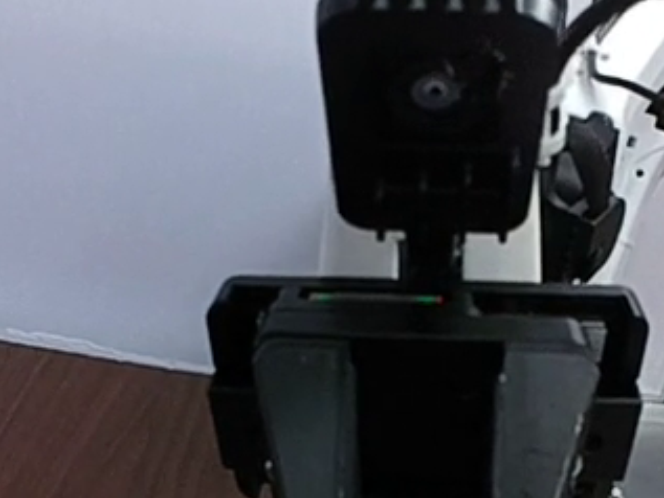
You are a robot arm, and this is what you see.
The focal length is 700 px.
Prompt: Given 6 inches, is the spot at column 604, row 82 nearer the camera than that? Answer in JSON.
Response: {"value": false}

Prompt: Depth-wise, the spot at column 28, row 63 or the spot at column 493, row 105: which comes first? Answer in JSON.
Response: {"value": "spot at column 493, row 105"}

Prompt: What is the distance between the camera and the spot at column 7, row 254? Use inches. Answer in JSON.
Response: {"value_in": 28}

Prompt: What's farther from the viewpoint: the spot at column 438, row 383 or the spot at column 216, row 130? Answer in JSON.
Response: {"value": "spot at column 216, row 130"}

